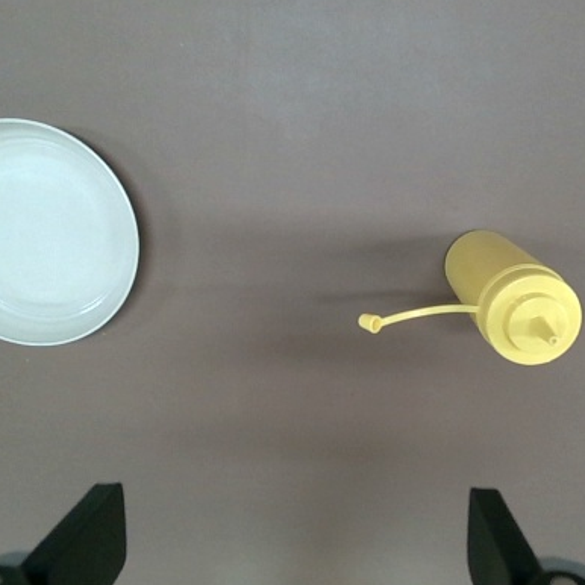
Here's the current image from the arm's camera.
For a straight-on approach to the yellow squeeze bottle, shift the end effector 12 cm right and 3 cm up.
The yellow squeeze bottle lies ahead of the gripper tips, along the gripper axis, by 20 cm.
